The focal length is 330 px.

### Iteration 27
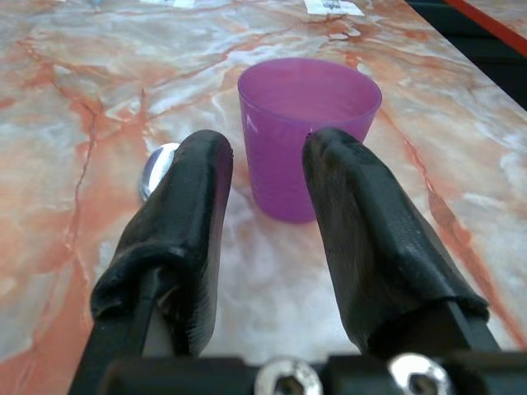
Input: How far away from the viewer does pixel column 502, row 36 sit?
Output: 0.525 meters
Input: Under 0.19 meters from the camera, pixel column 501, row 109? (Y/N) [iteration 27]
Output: N
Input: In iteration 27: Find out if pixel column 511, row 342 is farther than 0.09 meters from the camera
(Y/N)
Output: Y

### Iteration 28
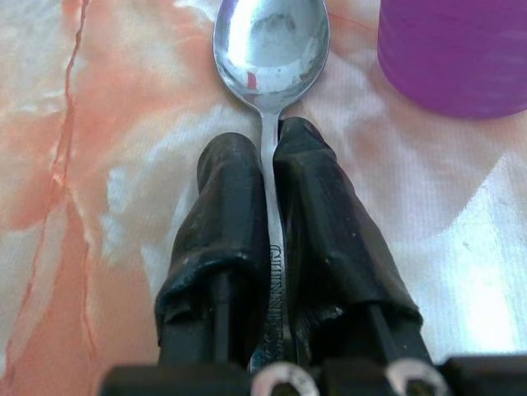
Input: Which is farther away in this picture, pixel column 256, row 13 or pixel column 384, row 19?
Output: pixel column 256, row 13

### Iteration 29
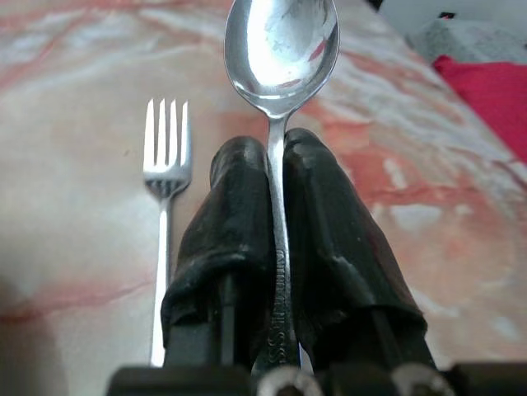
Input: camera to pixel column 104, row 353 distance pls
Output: 0.117 meters
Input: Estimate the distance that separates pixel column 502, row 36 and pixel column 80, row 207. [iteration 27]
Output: 0.650 meters
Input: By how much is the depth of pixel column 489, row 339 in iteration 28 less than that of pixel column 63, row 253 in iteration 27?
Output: 0.113 meters
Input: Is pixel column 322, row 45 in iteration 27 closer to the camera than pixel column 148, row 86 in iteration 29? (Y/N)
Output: N
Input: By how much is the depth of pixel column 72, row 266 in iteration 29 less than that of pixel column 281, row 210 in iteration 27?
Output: 0.068 meters
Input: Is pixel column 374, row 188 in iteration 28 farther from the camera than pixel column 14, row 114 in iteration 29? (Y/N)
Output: N
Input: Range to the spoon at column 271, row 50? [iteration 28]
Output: 0.120 meters
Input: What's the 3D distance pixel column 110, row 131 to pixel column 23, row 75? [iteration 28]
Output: 0.059 meters
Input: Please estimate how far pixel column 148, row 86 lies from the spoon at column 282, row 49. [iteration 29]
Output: 0.128 meters
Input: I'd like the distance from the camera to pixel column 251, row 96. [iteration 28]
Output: 0.116 meters
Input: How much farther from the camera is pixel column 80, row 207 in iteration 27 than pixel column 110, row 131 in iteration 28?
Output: 0.097 meters
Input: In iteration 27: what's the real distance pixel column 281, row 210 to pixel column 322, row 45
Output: 0.337 meters
